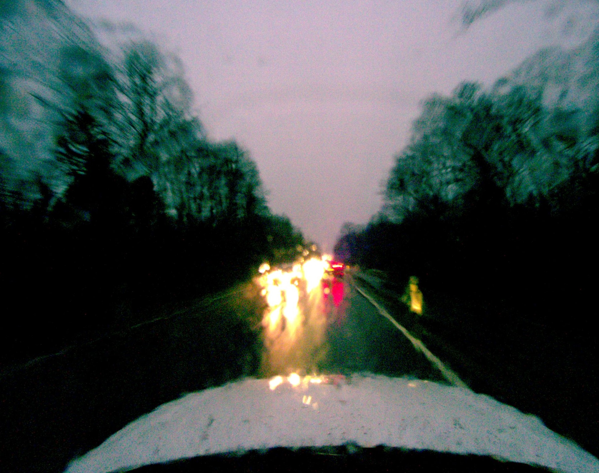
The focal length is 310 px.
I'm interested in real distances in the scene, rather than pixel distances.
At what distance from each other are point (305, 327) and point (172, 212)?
26.1m

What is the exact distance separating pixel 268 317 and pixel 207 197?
27499mm

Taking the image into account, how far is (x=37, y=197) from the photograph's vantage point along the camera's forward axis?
13404 millimetres

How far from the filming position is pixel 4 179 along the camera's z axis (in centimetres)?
1368

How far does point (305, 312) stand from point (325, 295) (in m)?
14.8

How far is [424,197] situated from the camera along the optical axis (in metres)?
32.1

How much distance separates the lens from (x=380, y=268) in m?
56.9

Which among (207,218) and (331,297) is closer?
(331,297)

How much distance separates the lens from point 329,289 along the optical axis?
77.0 ft

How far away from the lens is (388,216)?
35067mm

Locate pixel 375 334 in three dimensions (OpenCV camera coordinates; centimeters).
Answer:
(158, 203, 615)

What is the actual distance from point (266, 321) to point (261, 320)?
5.6 inches

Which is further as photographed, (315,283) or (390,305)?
(315,283)

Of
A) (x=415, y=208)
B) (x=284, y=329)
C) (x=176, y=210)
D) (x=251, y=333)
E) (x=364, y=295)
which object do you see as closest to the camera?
(x=251, y=333)

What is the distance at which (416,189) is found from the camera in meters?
21.3

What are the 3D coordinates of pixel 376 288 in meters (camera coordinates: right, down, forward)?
(4.62, 3.09, 18.04)

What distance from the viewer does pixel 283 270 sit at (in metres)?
23.0

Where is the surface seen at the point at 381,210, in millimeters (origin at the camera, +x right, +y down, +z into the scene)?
(9731, -2964, 35989)

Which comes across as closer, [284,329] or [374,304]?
[284,329]

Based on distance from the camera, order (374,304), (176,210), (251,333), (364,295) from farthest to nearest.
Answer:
1. (176,210)
2. (364,295)
3. (374,304)
4. (251,333)

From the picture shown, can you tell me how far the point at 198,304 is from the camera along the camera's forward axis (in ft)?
40.5

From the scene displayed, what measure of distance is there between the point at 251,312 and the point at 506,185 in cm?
2063

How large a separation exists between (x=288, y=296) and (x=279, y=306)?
40.8ft
